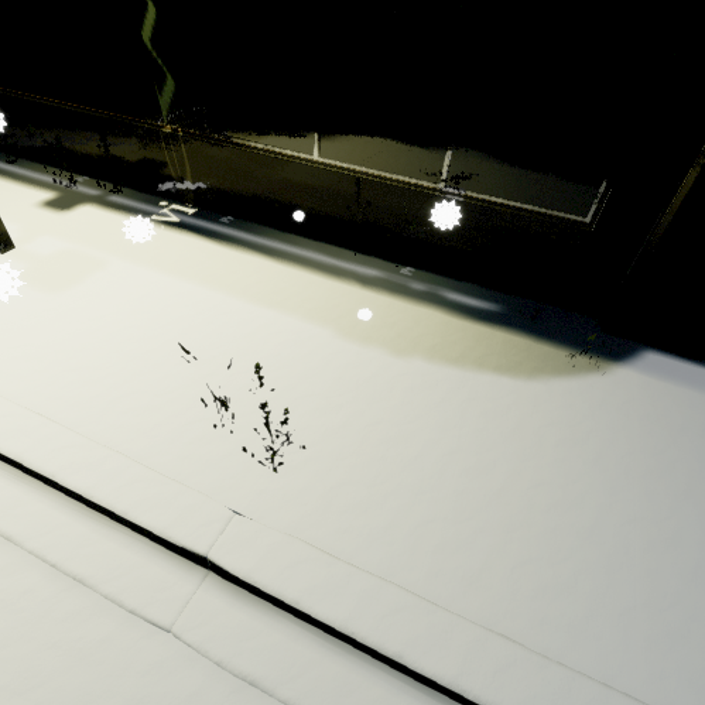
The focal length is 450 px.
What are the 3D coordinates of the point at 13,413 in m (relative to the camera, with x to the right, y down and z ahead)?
(-2.61, 0.47, 3.42)

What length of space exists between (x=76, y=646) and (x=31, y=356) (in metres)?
2.49

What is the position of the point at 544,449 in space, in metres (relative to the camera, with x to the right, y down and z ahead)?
(1.52, 0.77, 3.55)

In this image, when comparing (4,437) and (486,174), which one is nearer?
(4,437)

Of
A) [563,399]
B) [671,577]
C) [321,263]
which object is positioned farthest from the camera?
[321,263]

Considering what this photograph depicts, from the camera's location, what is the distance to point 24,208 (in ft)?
19.6

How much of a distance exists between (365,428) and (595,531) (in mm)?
1762

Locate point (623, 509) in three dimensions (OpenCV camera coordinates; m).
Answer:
(1.93, 1.12, 3.19)

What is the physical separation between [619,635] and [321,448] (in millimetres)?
2179

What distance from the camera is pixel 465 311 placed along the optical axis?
489 cm

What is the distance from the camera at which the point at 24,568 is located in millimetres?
2844

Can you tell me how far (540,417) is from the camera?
3.81 meters

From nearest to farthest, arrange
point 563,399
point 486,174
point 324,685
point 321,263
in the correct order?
1. point 324,685
2. point 563,399
3. point 486,174
4. point 321,263

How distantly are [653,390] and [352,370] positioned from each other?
275cm

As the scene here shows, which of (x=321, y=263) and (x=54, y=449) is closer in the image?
(x=54, y=449)

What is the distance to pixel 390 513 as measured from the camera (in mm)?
3037

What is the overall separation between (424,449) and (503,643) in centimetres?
137

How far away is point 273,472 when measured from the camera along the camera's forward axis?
3233 millimetres

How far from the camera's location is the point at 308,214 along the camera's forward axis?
568 cm

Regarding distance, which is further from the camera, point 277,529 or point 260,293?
point 260,293

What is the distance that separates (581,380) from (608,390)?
0.77 ft

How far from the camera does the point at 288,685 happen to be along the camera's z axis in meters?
2.40

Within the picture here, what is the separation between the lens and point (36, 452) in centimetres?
317
